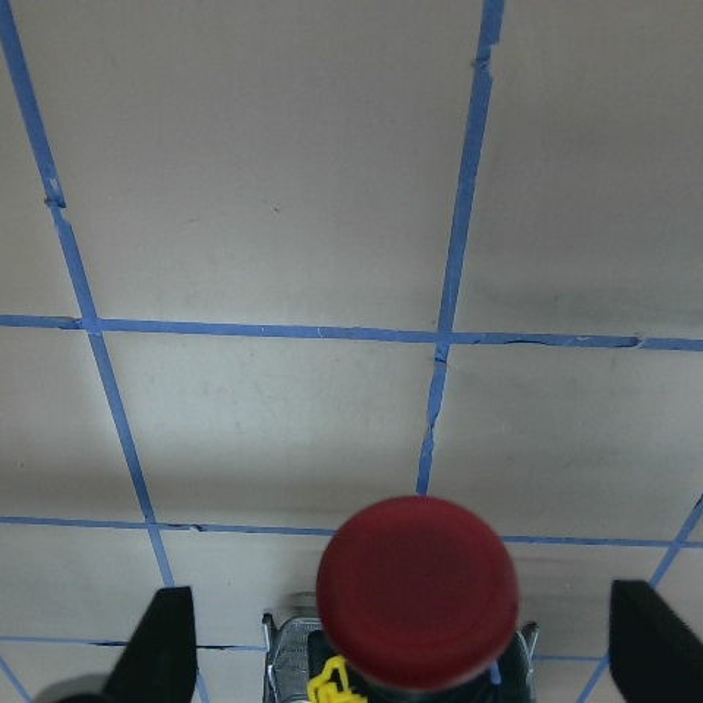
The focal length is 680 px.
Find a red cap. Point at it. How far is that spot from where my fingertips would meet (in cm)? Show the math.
Where the fingertips would meet: at (396, 597), depth ~ 16.0 cm
Red cap: at (416, 579), depth ~ 12.9 cm
Ahead = object depth - fingertip depth = 12.9 - 16.0 = -3.1 cm
Right of the fingertips ~ 0.1 cm
Down from the fingertips ~ -1.5 cm
Total distance = sqrt(ahead**2 + right**2 + down**2) = sqrt((-3.1)**2 + 0.1**2 + (-1.5)**2) = 3.4 cm
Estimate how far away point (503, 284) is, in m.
0.430
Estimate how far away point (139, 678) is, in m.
0.111
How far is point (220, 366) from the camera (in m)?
0.484
